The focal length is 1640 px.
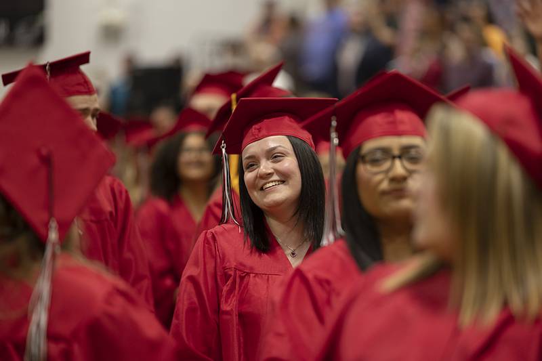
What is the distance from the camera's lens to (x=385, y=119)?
577 centimetres

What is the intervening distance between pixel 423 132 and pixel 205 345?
1581 mm

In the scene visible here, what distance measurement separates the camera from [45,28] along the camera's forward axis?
2211 centimetres

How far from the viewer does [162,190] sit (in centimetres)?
1208

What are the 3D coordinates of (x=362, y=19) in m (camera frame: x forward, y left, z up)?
(20.59, -1.14, 2.02)

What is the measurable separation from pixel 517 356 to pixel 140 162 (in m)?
12.3

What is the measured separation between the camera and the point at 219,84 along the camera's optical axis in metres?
12.7

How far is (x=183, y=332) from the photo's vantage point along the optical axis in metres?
6.80

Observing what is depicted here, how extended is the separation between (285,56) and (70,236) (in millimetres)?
18691

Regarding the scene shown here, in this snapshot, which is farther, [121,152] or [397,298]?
[121,152]

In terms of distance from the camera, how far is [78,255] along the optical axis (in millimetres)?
5059

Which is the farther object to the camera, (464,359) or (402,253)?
(402,253)

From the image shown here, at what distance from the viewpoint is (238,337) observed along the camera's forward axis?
6738 mm

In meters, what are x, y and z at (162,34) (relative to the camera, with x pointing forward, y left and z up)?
(29.06, 1.91, 2.58)

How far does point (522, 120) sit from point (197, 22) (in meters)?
25.4

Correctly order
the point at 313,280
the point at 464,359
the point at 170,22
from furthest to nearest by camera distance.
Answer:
the point at 170,22
the point at 313,280
the point at 464,359

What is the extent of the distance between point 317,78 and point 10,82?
1524cm

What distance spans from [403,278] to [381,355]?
0.90 ft

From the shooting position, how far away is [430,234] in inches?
164

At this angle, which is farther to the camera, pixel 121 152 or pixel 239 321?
pixel 121 152

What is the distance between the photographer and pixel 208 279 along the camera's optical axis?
272 inches

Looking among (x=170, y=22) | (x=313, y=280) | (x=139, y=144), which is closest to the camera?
(x=313, y=280)

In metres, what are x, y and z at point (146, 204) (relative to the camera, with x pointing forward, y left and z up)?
(12.20, 0.93, -0.18)
